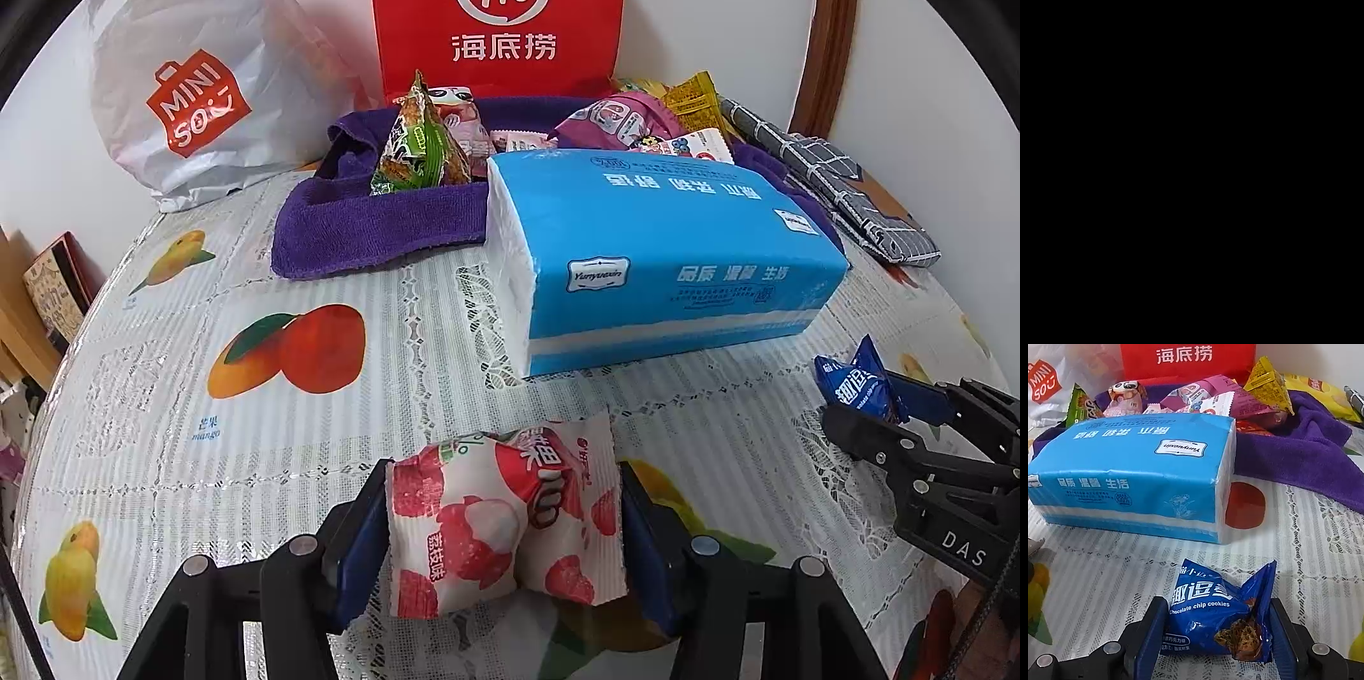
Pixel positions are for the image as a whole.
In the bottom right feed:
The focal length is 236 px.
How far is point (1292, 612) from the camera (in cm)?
12.2
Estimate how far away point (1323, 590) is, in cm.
13.0
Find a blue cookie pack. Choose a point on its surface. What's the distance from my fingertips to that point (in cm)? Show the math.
Where the fingertips would meet: pixel (1218, 608), depth ~ 12.9 cm
Blue cookie pack: pixel (1220, 612), depth ~ 9.9 cm
Ahead = object depth - fingertip depth = 9.9 - 12.9 = -3.0 cm
Right of the fingertips ~ 0.0 cm
Down from the fingertips ~ -0.7 cm
Total distance = sqrt(ahead**2 + right**2 + down**2) = sqrt((-3.0)**2 + 0.0**2 + (-0.7)**2) = 3.1 cm
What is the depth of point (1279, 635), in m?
0.086
